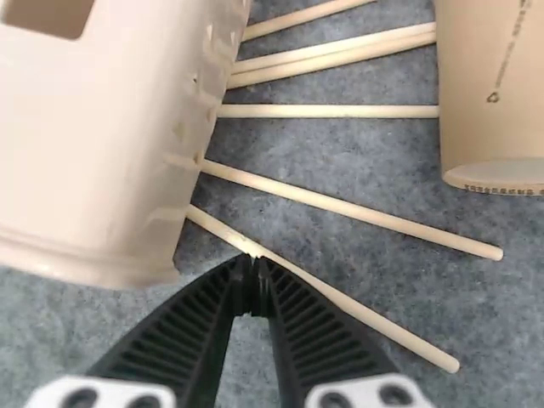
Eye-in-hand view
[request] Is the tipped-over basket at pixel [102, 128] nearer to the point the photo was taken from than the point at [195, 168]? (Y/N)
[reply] Y
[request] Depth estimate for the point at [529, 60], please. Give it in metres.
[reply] 0.112 metres
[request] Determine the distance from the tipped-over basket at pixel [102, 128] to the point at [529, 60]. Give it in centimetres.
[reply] 12.0 centimetres
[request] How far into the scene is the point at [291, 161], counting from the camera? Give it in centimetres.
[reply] 16.2 centimetres
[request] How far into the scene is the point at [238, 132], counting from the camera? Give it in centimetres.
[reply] 16.6 centimetres
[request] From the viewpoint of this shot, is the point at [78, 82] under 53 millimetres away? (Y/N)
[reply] N
